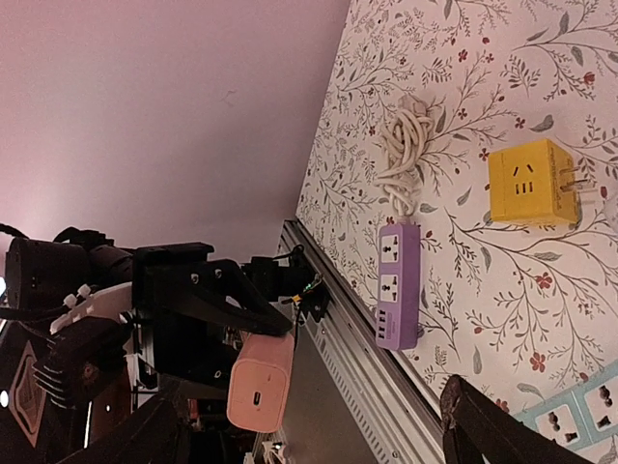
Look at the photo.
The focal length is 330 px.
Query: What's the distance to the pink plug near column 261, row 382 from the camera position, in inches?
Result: Approx. 5.5 inches
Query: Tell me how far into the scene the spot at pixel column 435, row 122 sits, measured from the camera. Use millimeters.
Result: Approx. 386 millimeters
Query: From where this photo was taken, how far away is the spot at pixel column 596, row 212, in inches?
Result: Approx. 7.8 inches
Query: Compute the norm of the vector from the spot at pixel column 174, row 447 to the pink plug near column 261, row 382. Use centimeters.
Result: Approx. 6.4 centimeters
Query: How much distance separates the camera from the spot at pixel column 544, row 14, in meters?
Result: Approx. 0.226 meters
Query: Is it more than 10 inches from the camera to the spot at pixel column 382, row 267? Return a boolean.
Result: True
